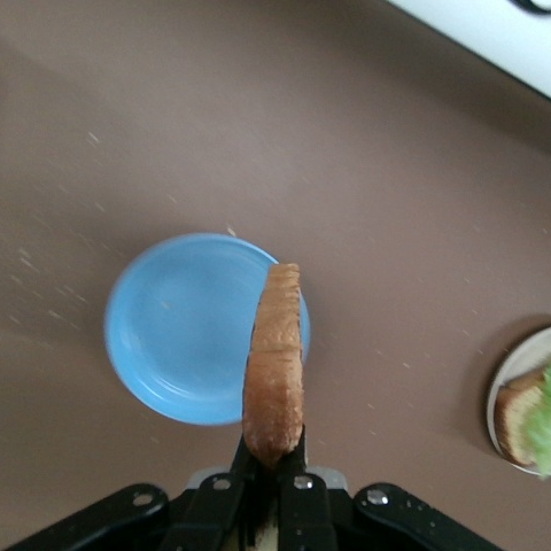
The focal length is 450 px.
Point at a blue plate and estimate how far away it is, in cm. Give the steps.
Position in the image: (180, 310)
Edges: (162, 413), (203, 234)
Span in pixels = √((203 - 162)² + (413 - 234)²) = 184 px
True span ≈ 19.0 cm
Distance from the camera = focal length × true span / span in pixels = 450 × 19.0 / 184 = 46.5 cm
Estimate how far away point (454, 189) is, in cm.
48.8
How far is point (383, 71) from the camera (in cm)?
44.9
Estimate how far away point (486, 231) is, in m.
0.505
